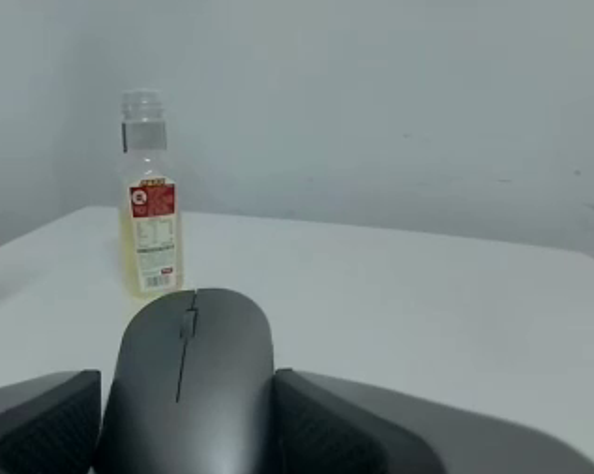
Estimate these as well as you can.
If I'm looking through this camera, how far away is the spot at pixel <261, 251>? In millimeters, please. 410 mm
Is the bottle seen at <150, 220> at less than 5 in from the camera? nope
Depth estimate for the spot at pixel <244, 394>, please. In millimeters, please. 79 mm
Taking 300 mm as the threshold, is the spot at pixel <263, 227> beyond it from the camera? yep
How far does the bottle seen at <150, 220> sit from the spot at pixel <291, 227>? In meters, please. 0.314 m
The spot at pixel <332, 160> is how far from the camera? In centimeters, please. 67.0 cm
